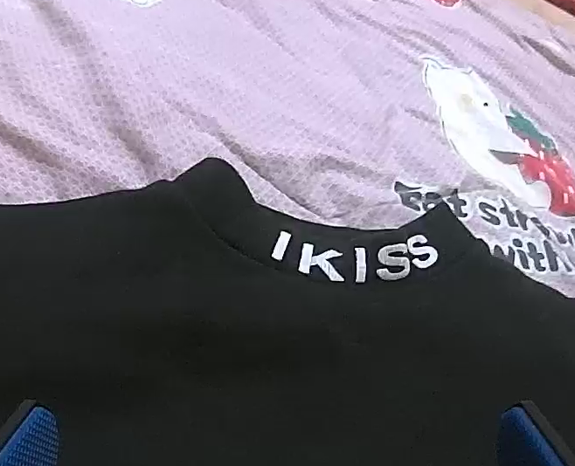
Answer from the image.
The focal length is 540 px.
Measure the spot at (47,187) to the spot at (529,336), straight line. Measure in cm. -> 25.3
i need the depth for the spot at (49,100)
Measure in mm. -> 252
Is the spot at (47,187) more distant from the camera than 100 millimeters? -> Yes.
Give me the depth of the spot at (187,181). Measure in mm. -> 243
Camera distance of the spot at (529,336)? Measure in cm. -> 26.4
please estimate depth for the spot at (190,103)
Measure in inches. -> 11.4
